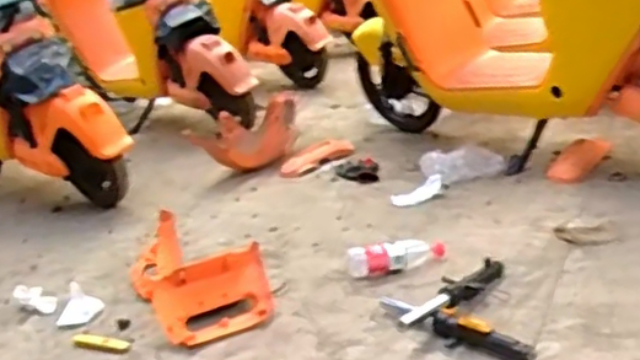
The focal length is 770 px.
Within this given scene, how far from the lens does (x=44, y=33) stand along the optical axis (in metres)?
2.351

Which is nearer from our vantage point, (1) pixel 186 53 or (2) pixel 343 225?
(2) pixel 343 225

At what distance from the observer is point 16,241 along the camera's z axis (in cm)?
207.0

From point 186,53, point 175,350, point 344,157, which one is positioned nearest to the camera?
point 175,350

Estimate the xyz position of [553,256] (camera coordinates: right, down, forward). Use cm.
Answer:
(51.7, 16.9, 168.3)

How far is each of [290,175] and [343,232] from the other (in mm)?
472

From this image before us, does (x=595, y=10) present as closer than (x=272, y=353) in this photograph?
No

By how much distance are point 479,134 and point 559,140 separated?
311 mm

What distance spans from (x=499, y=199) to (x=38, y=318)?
1144mm

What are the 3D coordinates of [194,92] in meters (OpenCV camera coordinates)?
(-0.468, -0.328, 2.917)

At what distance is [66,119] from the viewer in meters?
2.204

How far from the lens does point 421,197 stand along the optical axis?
6.737ft

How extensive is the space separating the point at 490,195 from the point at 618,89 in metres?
0.430

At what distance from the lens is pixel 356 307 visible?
1587 mm

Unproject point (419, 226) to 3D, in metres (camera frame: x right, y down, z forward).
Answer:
(0.243, 0.113, 1.868)

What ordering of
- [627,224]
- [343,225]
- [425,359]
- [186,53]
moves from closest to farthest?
[425,359]
[627,224]
[343,225]
[186,53]

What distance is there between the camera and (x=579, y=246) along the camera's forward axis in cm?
169.7

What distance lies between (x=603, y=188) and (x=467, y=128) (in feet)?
2.158

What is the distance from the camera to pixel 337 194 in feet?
7.319

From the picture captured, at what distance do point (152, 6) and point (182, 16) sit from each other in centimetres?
12.2

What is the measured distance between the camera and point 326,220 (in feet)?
6.774

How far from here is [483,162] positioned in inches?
87.37

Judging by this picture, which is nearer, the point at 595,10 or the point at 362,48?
the point at 595,10
